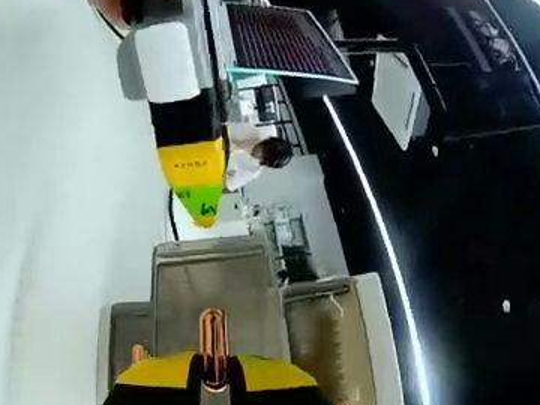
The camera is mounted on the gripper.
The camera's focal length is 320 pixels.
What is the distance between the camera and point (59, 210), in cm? 19.1 cm
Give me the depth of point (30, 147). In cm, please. 16.3 cm
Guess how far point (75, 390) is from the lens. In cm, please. 15.9 cm
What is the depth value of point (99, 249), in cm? 24.4 cm
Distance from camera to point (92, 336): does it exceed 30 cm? no
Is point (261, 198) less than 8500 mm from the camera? yes
